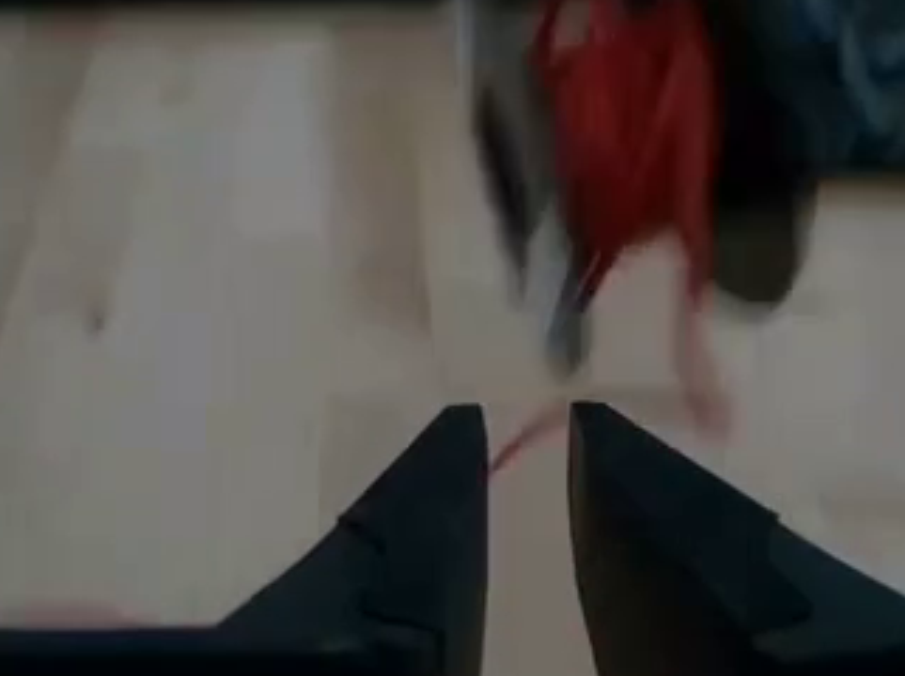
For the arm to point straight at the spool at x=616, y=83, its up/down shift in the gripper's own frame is 0.03 meters up.
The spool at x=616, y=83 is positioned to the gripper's right.
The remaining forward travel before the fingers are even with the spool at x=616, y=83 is 0.06 meters.
